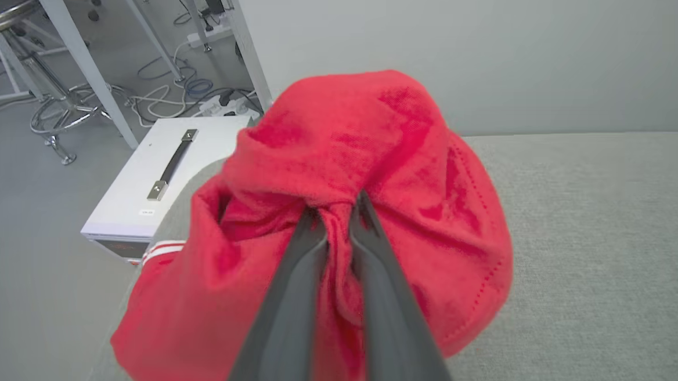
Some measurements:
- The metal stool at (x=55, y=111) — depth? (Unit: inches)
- ~37.4 inches.
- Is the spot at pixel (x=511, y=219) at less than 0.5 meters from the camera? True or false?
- True.
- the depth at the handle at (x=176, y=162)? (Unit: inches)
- ~24.2 inches.
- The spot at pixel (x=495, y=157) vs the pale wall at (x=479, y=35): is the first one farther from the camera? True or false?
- False.
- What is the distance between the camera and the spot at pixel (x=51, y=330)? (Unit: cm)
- ~63.7 centimeters.
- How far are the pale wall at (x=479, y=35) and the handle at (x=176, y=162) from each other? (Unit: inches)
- ~24.7 inches.
